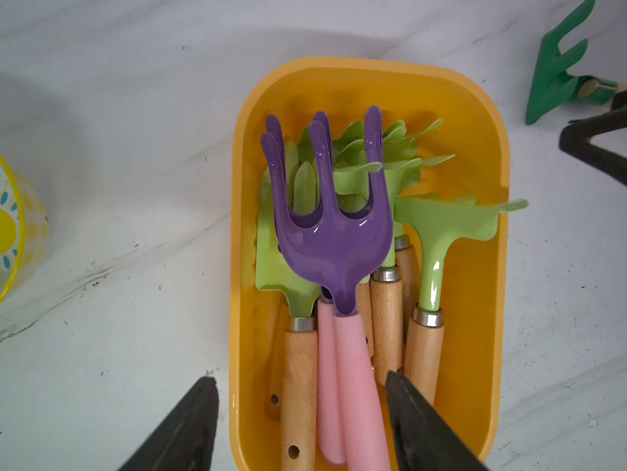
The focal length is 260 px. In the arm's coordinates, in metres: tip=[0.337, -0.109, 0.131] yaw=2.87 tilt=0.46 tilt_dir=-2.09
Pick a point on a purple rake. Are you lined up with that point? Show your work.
Purple rake: at (334, 241)
Where the gripper would land: (276, 301)
Gap right in the image ≈ 0.027 m
Gap up in the image ≈ 0.047 m
Image right, in the arm's axes = (cos(yaw), sin(yaw)) = (cos(2.87), sin(2.87)) = (-0.963, 0.268)
Image up, in the arm's axes = (-sin(yaw), cos(yaw)) = (-0.268, -0.963)
Move = gap right × image right + gap up × image up = 0.027 × (-0.963, 0.268) + 0.047 × (-0.268, -0.963) = (-0.039, -0.038) m
Goal = tip + move = (0.337, -0.109) + (-0.039, -0.038) = (0.298, -0.147) m
Length of the move = √((-0.039)² + (-0.038)²) = 0.054 m
Lined up (within 0.02 m)? 0.054 ≥ 0.02, so no
